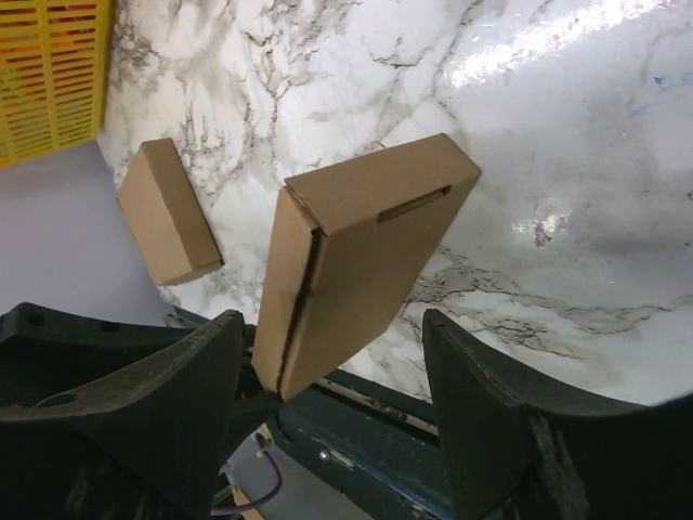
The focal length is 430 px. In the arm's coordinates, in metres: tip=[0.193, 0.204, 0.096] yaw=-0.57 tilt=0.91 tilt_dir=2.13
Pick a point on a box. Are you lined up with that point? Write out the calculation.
Box: pixel (362, 222)
Where the gripper would land if lowered vertically: (471, 245)
Offset right in the image ≈ 0.002 m
Offset up in the image ≈ 0.034 m
Image right, in the arm's axes = (cos(yaw), sin(yaw)) = (cos(-0.57), sin(-0.57)) = (0.842, -0.540)
Image up, in the arm's axes = (-sin(yaw), cos(yaw)) = (0.540, 0.842)
Move = offset right × image right + offset up × image up = 0.002 × (0.842, -0.540) + 0.034 × (0.540, 0.842) = (0.020, 0.028) m
Goal = tip + move = (0.193, 0.204) + (0.020, 0.028) = (0.213, 0.232) m
Length of the move = √(0.020² + 0.028²) = 0.034 m
Lined up (within 0.02 m)? 0.034 ≥ 0.02, so no
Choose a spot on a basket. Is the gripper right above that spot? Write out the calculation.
Basket: pixel (54, 40)
Where the gripper would land if lowered vertically: (471, 245)
Offset right in the image ≈ -0.426 m
Offset up in the image ≈ 0.076 m
Image right, in the arm's axes = (cos(yaw), sin(yaw)) = (cos(-0.57), sin(-0.57)) = (0.842, -0.540)
Image up, in the arm's axes = (-sin(yaw), cos(yaw)) = (0.540, 0.842)
Move = offset right × image right + offset up × image up = -0.426 × (0.842, -0.540) + 0.076 × (0.540, 0.842) = (-0.318, 0.294) m
Goal = tip + move = (0.193, 0.204) + (-0.318, 0.294) = (-0.125, 0.498) m
Length of the move = √((-0.318)² + 0.294²) = 0.433 m
Lined up (within 0.02 m)? 0.433 ≥ 0.02, so no
